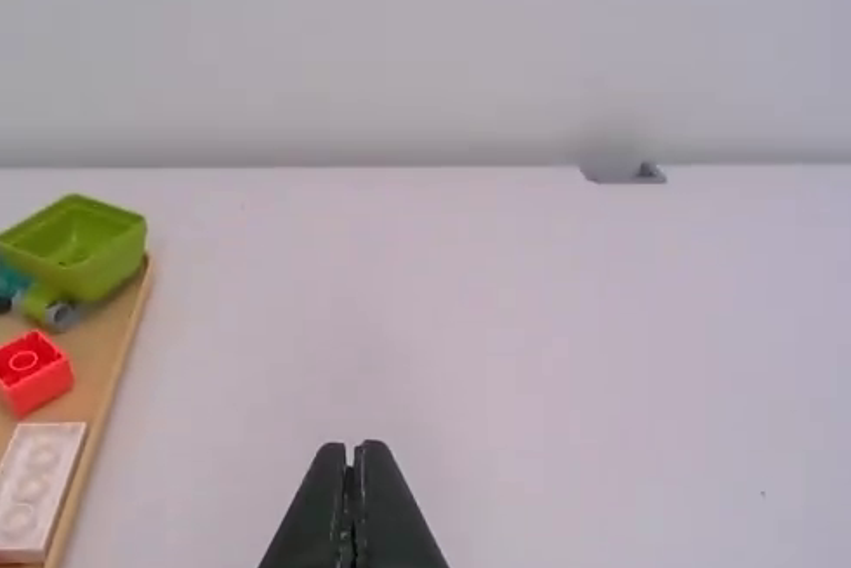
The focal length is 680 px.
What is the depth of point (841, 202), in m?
0.522
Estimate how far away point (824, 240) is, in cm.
47.7
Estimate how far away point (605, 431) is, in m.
0.335
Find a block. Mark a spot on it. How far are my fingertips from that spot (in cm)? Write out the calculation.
Where the fingertips would meet: pixel (348, 480), depth ≈ 9.5 cm
Block: pixel (19, 513), depth ≈ 27.9 cm
Ahead = object depth - fingertip depth = 27.9 - 9.5 = 18.4 cm
Right of the fingertips ≈ -13.5 cm
Down from the fingertips ≈ 8.1 cm
Distance = sqrt(ahead^2 + right^2 + down^2) = sqrt(18.4^2 + (-13.5)^2 + 8.1^2) = 24.2 cm
